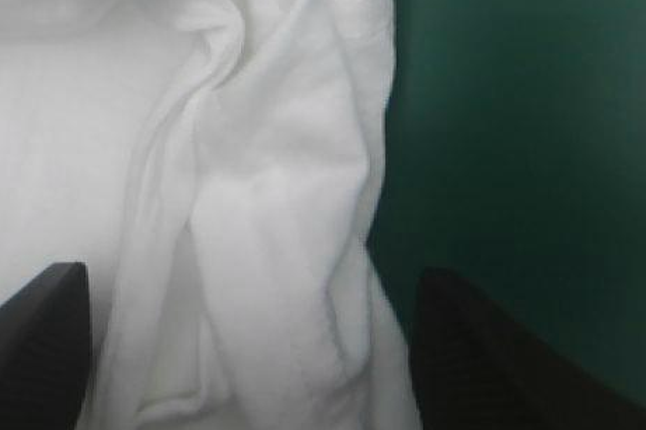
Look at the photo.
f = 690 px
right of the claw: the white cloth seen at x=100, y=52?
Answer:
No.
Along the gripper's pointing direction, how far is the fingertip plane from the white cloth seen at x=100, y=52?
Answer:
Only counting the approach direction, the white cloth seen at x=100, y=52 is forward of the fingertip plane by 3.3 cm.
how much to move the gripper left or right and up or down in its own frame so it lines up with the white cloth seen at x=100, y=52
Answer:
To line the gripper up with the white cloth seen at x=100, y=52 in its own frame, it should move 3.0 cm to the left and 3.9 cm up.
